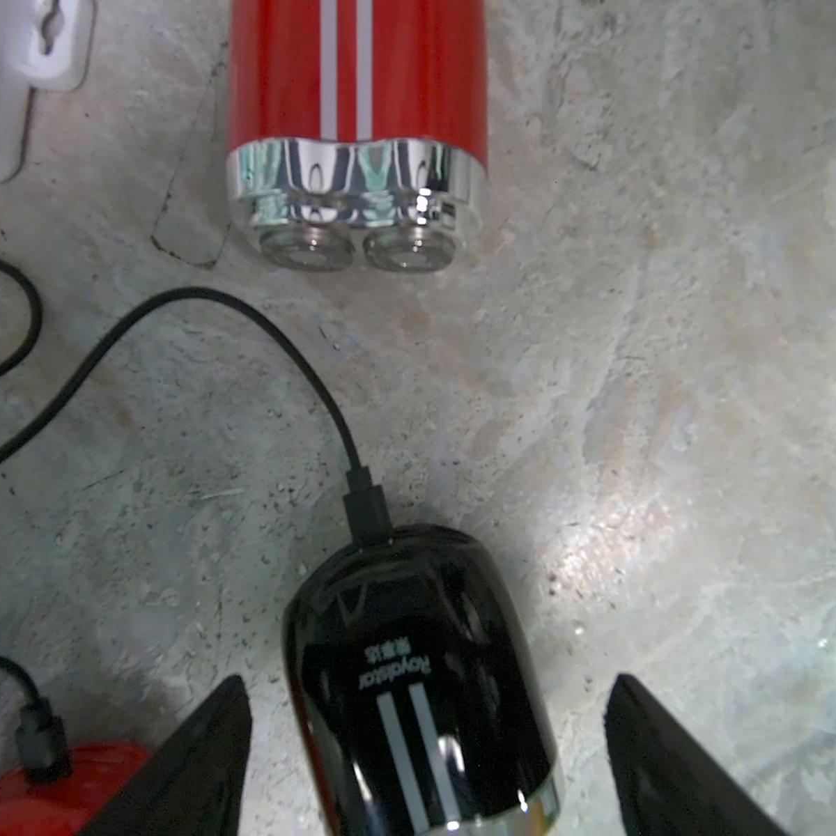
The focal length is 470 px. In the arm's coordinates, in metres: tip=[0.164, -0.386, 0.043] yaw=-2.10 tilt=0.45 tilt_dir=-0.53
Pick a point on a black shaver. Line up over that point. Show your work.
Black shaver: pixel (403, 622)
Spot straight below the gripper: (428, 689)
Gap right in the image ~ -0.004 m
Gap up in the image ~ 0.014 m
Image right, in the arm's axes = (cos(yaw), sin(yaw)) = (cos(-2.10), sin(-2.10)) = (-0.505, -0.863)
Image up, in the arm's axes = (-sin(yaw), cos(yaw)) = (0.863, -0.505)
Move = gap right * image right + gap up * image up = -0.004 * (-0.505, -0.863) + 0.014 * (0.863, -0.505) = (0.014, -0.004) m
New position = tip + move = (0.164, -0.386) + (0.014, -0.004) = (0.178, -0.390) m
Length of the move = sqrt(0.014**2 + (-0.004)**2) = 0.015 m
Lined up before the move (within 0.02 m)? 0.015 < 0.02, so yes
